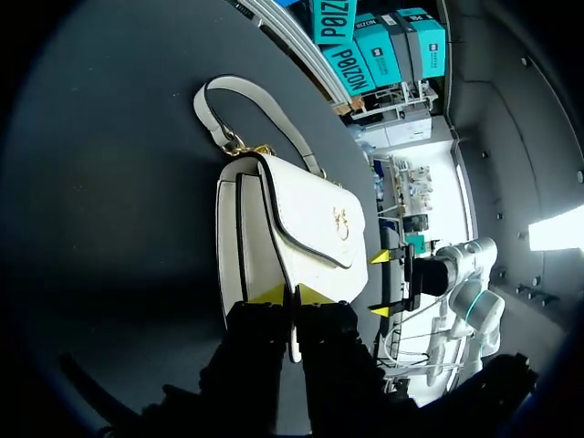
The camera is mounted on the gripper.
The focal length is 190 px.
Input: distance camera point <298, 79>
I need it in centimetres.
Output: Point <298, 79> sits about 30.4 centimetres away.
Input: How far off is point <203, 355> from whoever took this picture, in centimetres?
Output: 10.3 centimetres from the camera.
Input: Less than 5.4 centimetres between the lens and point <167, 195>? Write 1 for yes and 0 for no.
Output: 0
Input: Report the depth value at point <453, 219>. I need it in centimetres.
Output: Maybe 367.1 centimetres.
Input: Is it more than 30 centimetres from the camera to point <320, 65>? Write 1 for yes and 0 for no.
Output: 1
